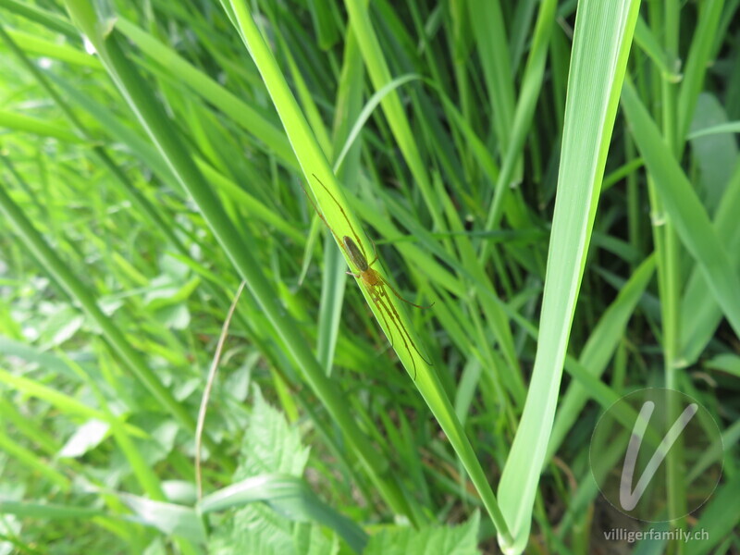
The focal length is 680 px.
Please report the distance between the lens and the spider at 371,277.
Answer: Roughly 64 millimeters
